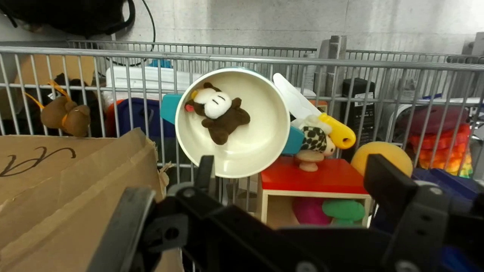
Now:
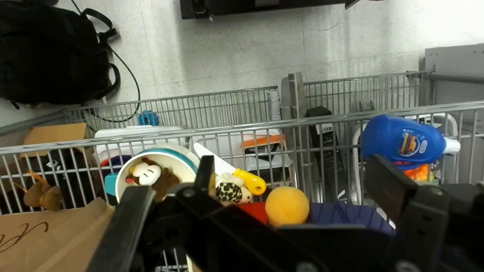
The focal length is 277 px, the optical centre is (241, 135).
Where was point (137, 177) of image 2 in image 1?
[202, 104]
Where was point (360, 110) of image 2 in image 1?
[399, 88]
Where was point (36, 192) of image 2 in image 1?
[57, 109]
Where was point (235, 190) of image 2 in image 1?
[320, 138]
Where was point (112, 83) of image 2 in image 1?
[125, 19]
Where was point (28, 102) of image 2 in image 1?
[29, 20]
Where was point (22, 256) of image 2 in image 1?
[56, 179]
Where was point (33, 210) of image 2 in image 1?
[47, 134]
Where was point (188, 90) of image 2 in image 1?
[210, 41]
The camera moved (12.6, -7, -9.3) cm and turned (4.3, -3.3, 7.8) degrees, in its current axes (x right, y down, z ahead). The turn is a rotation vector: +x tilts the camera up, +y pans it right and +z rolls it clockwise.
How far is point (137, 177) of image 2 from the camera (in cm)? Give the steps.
Same point in image 1: (202, 104)
Lens distortion: small
Without the rotation = (202, 104) rotated by (-4.3, 3.3, -7.8) degrees = (216, 129)
Shift in x = 216 - 137 = 79 px
Pixels from centre = 216 - 241 = -25 px
Depth = (focal length * move right - pixels from centre * move ahead) / shift = (277 * 12.6 - (-25) * (-9.3)) / 79 = (3490.2 - 232.5) / 79 = 3257.7 / 79 = 41.2 cm
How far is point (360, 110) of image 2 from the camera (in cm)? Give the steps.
Same point in image 1: (399, 88)
Lens distortion: small
Without the rotation = (399, 88) rotated by (-4.3, 3.3, -7.8) degrees = (412, 85)
Shift in x = 412 - 360 = 52 px
Pixels from centre = 412 - 241 = 171 px
Depth = (focal length * move right - pixels from centre * move ahead) / shift = (277 * 12.6 - 171 * (-9.3)) / 52 = (3490.2 - (-1590.3)) / 52 = 5080.5 / 52 = 97.7 cm
